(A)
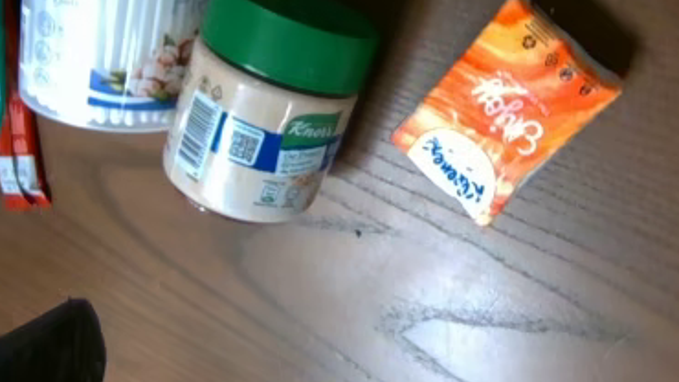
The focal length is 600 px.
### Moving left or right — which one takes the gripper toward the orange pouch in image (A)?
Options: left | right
right

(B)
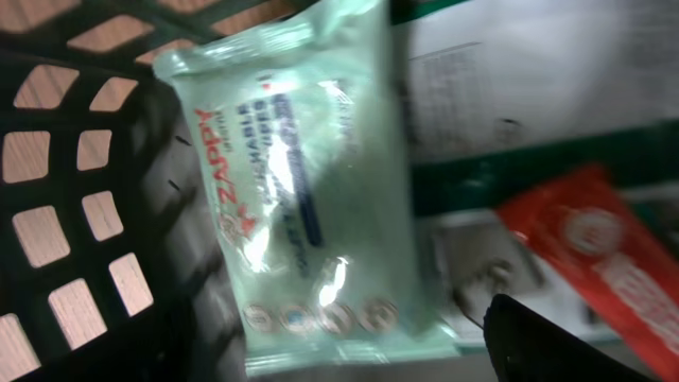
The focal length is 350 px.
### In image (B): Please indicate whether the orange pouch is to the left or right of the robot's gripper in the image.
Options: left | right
right

